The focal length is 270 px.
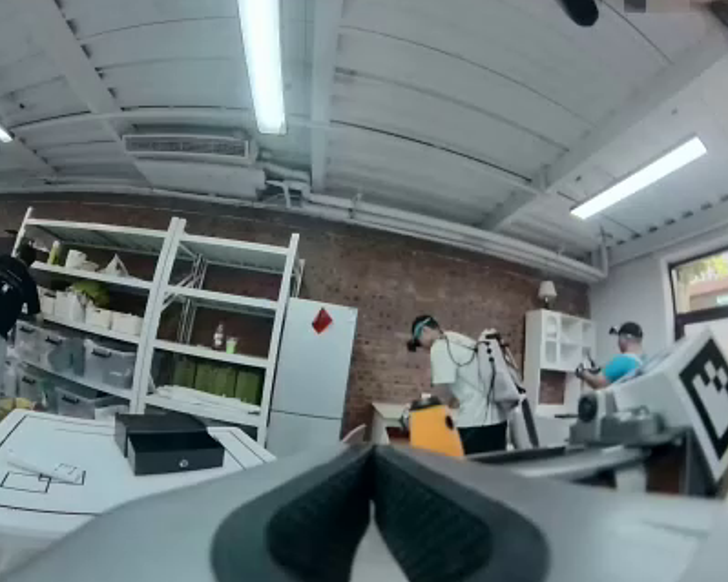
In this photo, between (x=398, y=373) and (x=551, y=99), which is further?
(x=398, y=373)

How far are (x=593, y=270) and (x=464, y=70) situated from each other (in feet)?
9.407

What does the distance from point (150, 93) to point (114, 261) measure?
1.485 m

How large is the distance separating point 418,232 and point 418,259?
0.313 meters

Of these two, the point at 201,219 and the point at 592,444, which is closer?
the point at 592,444

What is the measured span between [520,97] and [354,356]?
8.301 ft

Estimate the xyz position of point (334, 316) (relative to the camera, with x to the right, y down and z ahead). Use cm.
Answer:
(-21.8, 19.0, 203.3)

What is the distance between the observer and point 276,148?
2.387 metres

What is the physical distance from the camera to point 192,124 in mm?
2068

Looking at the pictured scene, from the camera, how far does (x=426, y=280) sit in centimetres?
292.2

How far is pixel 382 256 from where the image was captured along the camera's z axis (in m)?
2.902

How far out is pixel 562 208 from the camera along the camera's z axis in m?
2.541

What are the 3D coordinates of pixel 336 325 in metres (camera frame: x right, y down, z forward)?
(-0.204, 0.258, 2.021)

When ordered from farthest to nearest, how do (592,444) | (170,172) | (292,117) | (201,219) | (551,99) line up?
(201,219) > (170,172) > (292,117) > (551,99) > (592,444)

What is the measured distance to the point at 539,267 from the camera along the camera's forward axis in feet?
10.305

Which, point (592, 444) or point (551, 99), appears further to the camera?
point (551, 99)

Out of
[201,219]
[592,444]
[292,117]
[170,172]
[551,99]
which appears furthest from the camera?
[201,219]

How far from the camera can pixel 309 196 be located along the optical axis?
2.466 meters

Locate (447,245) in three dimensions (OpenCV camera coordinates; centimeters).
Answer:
(95.9, -52.8, 306.7)

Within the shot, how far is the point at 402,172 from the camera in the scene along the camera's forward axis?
253.4 centimetres

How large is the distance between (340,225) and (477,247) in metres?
1.512

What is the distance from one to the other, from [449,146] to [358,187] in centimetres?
105.0

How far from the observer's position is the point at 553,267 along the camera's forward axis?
306.4cm
